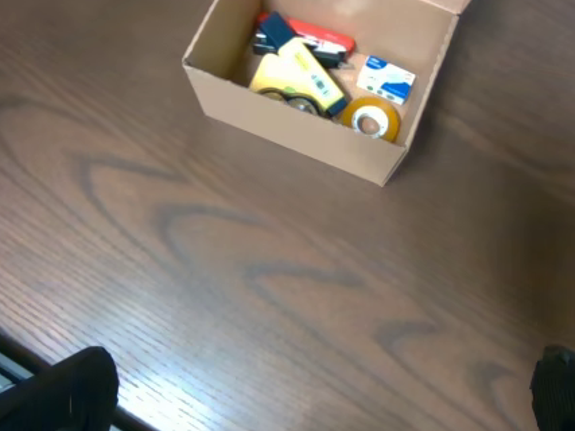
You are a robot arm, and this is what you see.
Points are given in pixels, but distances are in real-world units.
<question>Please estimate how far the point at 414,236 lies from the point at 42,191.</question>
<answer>14.0 in.</answer>
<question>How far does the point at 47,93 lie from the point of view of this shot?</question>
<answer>17.7 in.</answer>
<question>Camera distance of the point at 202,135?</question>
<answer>17.3 in.</answer>
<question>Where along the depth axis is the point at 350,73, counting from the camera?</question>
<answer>17.6 in.</answer>
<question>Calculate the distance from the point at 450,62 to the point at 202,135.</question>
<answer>10.7 in.</answer>
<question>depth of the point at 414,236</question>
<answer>16.4 in.</answer>
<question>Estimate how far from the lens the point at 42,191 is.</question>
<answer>16.9 in.</answer>
